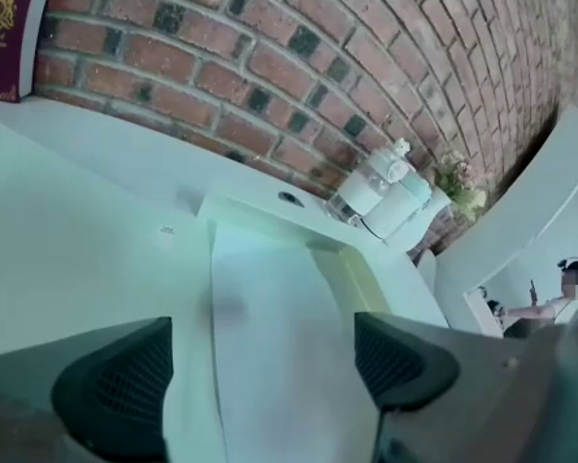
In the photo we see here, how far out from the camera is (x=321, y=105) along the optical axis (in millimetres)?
310

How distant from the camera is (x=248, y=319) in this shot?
0.165m

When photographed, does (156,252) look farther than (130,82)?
No

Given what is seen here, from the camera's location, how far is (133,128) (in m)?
0.221

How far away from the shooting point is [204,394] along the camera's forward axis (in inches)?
4.13

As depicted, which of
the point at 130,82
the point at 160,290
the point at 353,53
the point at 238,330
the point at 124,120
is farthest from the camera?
the point at 353,53

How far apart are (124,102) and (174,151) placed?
0.123m

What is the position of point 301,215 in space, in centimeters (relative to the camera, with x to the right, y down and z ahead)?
(1.4, -1.8, 21.5)

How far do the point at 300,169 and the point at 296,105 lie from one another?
13.5 centimetres

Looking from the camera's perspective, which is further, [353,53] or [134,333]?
[353,53]

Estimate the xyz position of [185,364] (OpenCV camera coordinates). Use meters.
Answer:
(-0.068, 0.093, 0.110)

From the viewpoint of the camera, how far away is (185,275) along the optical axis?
150 millimetres

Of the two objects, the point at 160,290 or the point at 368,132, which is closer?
the point at 160,290

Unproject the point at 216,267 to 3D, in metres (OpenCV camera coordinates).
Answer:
(-0.068, 0.035, 0.175)

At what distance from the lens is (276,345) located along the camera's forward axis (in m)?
0.165

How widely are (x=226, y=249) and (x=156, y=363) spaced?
0.139 m

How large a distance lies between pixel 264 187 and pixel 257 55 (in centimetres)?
21.2

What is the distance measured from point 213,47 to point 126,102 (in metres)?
0.160

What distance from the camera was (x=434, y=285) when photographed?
0.787 metres

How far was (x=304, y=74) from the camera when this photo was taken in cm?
26.2

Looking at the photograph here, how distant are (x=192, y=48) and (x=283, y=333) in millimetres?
374

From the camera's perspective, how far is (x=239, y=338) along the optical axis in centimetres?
14.9

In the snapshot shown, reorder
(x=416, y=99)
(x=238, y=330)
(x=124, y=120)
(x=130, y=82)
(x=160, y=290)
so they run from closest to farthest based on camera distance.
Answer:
1. (x=160, y=290)
2. (x=238, y=330)
3. (x=130, y=82)
4. (x=124, y=120)
5. (x=416, y=99)
